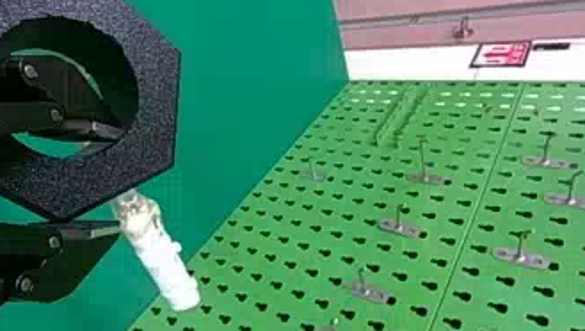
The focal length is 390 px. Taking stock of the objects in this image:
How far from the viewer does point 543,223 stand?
2.177ft

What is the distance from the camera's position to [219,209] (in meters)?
0.882

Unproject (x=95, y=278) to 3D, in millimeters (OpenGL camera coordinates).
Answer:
(-351, -201, -657)

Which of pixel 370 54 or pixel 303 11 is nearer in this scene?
pixel 303 11

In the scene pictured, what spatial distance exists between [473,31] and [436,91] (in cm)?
66.4

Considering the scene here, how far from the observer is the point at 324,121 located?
112.9 centimetres

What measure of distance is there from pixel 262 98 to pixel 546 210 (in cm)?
63.6

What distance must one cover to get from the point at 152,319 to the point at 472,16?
1.648 metres

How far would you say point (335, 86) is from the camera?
1214mm

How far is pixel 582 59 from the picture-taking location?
1.215 m

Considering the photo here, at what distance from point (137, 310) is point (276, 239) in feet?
1.017

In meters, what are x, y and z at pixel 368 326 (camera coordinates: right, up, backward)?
(0.119, -0.252, -0.597)

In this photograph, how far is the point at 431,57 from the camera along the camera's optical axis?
1.499 meters

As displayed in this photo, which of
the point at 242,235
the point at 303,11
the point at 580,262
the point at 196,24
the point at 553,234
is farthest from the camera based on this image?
the point at 303,11

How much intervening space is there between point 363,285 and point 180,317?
0.348 m

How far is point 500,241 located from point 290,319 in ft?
1.247

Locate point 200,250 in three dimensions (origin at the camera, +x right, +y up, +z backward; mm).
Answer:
(-207, -189, -842)

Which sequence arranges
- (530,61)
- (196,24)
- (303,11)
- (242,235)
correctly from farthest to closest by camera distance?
(530,61) → (303,11) → (242,235) → (196,24)

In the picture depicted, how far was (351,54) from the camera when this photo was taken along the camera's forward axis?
5.723 ft

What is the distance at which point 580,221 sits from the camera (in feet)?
2.119

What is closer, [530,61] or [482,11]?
[530,61]

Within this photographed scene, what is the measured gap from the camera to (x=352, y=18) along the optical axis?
2.038m
